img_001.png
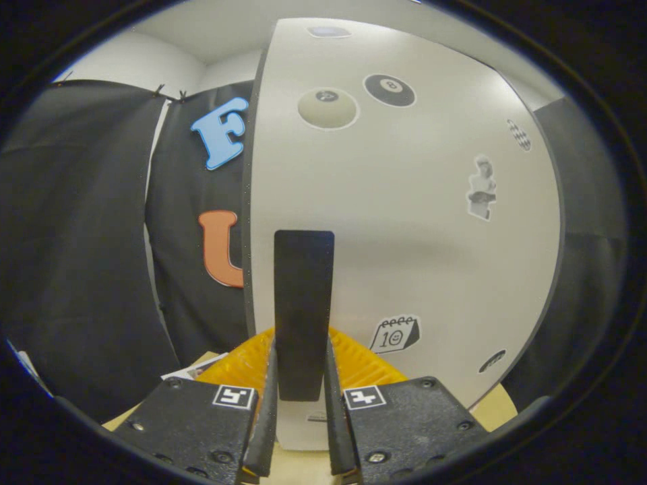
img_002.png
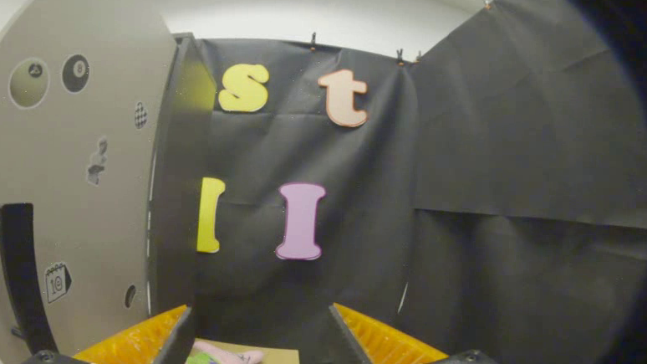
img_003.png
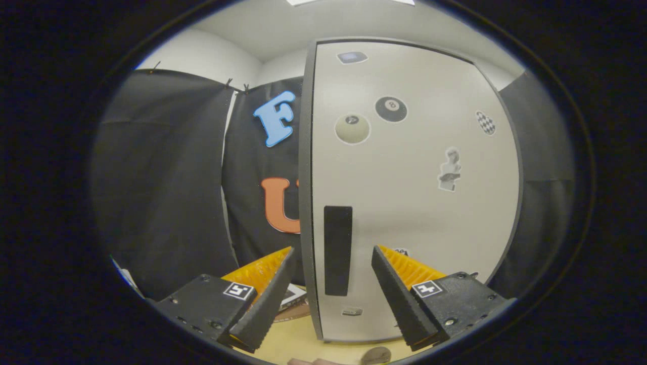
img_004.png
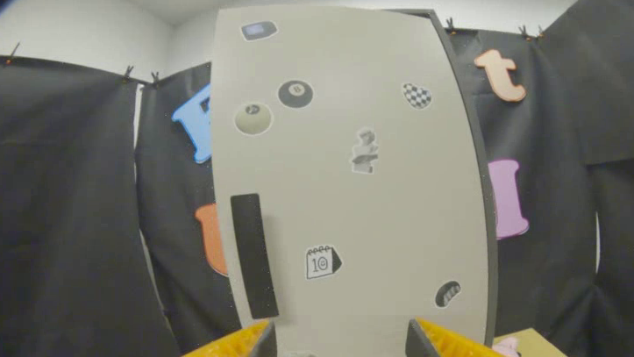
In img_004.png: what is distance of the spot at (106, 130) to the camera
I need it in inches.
33.4
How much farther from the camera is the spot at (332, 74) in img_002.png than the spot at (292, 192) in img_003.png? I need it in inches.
7.9
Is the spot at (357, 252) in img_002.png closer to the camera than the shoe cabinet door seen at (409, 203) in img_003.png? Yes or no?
no
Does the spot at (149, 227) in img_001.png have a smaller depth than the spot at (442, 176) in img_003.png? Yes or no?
no
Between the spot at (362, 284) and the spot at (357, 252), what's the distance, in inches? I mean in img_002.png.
5.6
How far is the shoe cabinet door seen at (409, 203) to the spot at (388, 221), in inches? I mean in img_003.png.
1.7
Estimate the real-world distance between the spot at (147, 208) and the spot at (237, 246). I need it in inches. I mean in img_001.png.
17.6
